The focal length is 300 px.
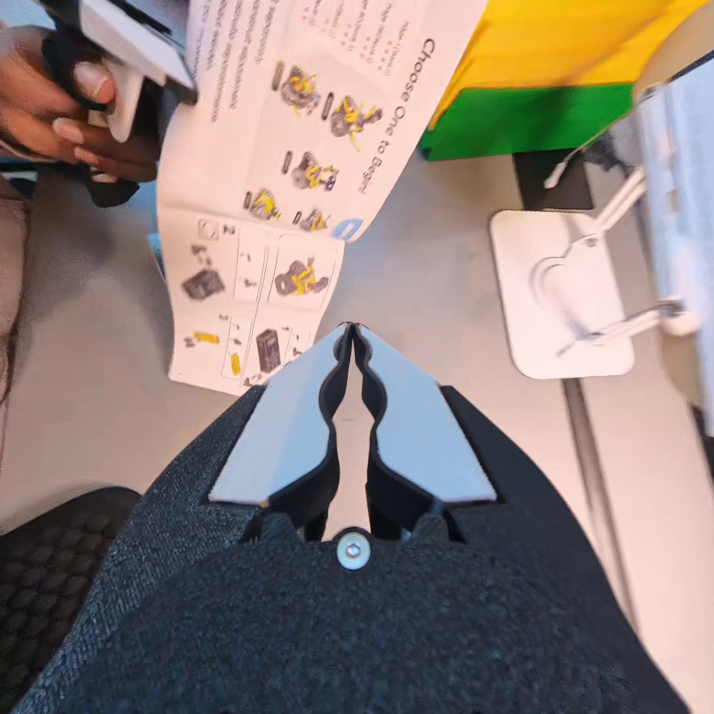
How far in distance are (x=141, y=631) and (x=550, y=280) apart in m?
0.458

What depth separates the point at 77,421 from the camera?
0.284 meters

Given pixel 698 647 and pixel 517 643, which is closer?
pixel 517 643

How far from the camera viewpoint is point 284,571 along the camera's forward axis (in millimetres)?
49

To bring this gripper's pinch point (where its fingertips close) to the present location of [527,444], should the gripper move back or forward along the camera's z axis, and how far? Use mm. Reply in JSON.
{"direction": "forward", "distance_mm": 193}

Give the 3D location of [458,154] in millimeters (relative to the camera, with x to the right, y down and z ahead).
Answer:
(136, -271, 401)

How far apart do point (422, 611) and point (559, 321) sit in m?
0.424

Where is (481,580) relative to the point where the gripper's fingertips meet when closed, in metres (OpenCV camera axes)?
(0.020, 0.050, -0.105)

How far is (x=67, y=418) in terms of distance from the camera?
28.3 centimetres

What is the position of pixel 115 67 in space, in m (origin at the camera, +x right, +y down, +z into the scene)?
(-0.130, -0.156, 0.161)

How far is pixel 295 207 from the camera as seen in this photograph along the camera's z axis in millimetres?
184

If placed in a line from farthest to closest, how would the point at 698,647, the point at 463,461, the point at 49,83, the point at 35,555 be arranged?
the point at 698,647, the point at 35,555, the point at 49,83, the point at 463,461

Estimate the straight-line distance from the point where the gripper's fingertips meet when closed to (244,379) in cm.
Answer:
19.0

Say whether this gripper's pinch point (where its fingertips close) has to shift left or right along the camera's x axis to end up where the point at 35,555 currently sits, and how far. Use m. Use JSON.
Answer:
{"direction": "left", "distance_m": 0.261}

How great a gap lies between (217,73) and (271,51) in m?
0.029

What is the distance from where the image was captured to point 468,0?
137 millimetres

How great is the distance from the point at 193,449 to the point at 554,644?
7.7 centimetres

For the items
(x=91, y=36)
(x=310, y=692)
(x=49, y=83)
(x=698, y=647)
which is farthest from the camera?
(x=698, y=647)

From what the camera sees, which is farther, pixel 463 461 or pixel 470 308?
pixel 470 308

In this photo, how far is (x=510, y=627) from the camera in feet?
0.141

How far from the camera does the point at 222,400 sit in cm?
30.6

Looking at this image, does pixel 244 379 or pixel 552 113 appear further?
pixel 552 113

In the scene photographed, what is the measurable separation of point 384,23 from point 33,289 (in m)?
0.384

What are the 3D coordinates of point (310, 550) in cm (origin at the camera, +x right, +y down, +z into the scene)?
(-0.8, 3.3, 5.2)

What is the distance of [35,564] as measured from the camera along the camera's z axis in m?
0.242

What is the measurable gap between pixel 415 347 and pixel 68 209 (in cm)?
40.5

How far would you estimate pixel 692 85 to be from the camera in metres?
0.232
